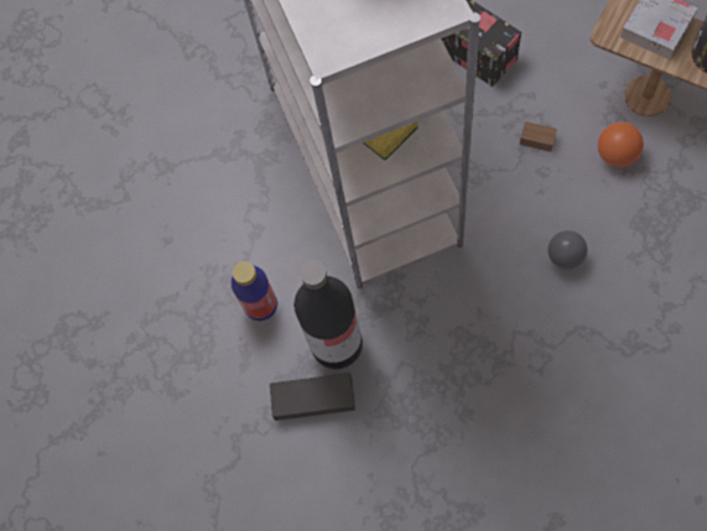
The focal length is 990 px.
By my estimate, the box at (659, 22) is 137cm from the camera.
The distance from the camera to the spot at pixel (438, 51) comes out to 109cm.
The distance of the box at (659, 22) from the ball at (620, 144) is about 18cm.
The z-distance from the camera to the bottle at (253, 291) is 136cm.
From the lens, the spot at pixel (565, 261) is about 141cm away.
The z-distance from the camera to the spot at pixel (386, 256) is 146cm.
